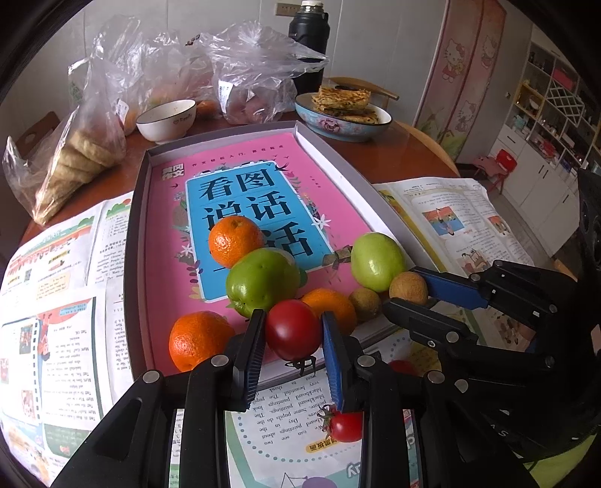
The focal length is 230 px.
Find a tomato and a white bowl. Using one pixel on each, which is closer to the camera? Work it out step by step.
Tomato: pixel (293, 329), depth ≈ 10.4 cm
White bowl: pixel (165, 122), depth ≈ 27.8 cm
Compare the depths: 10.4 < 27.8
Closer: tomato
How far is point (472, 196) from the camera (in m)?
0.319
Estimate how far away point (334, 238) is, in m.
0.209
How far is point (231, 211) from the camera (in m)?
0.218
